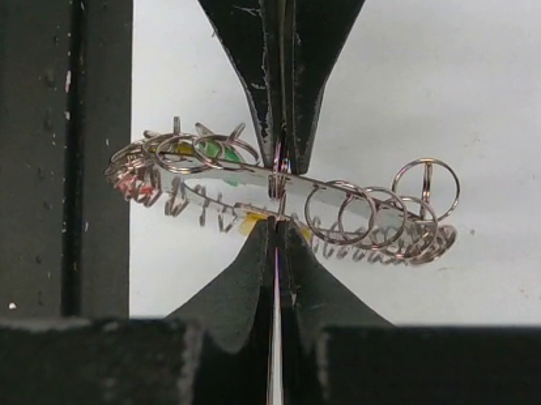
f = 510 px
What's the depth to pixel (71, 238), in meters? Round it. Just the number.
0.35
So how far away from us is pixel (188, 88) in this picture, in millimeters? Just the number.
370
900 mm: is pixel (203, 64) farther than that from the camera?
No.
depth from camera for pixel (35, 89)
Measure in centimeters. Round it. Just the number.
35
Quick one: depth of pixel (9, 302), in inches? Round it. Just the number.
13
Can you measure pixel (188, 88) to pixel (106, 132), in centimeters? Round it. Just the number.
7
